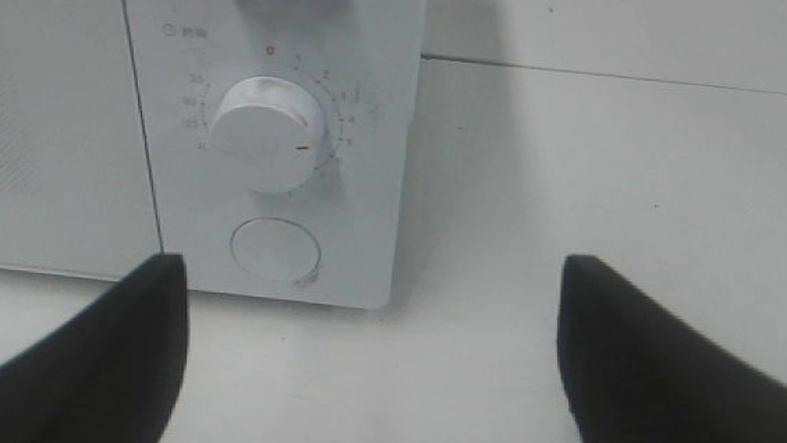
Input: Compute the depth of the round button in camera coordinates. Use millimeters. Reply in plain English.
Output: Roughly 278mm from the viewpoint.
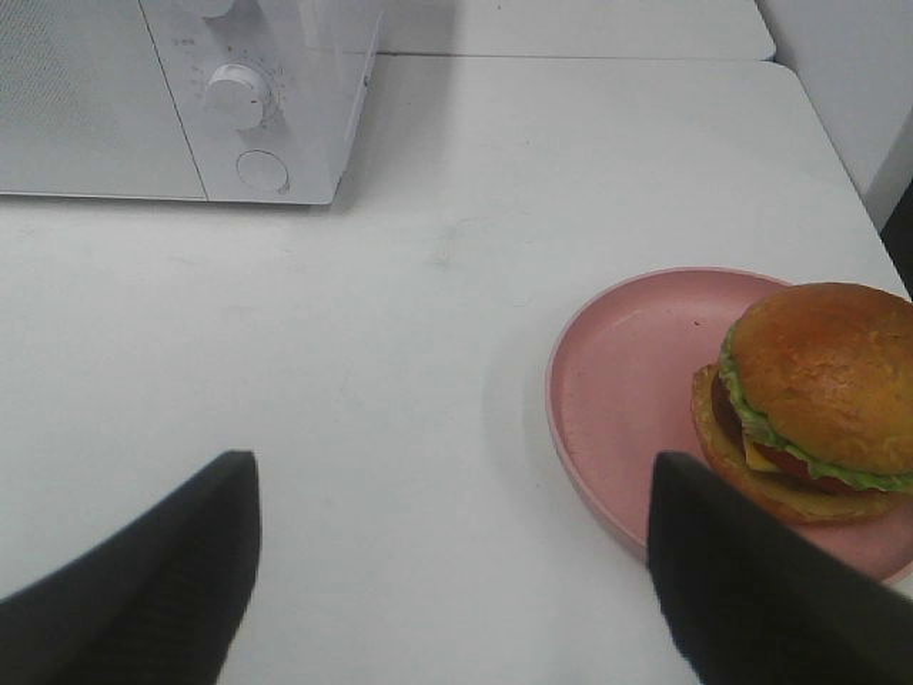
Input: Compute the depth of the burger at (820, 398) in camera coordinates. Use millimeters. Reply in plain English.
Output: Roughly 318mm from the viewpoint.
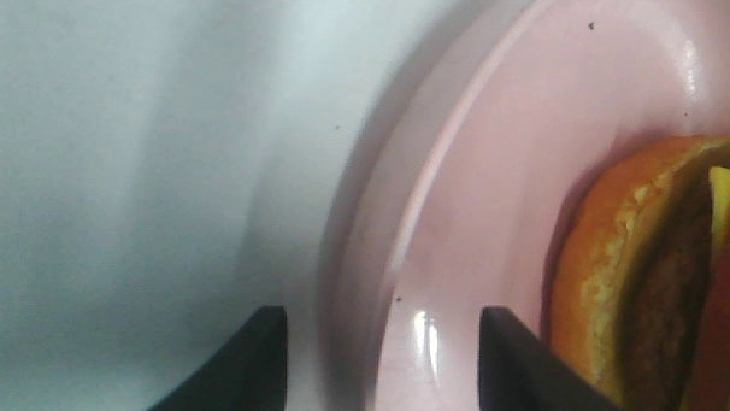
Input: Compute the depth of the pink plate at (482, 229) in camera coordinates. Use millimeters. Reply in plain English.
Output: Roughly 167mm from the viewpoint.
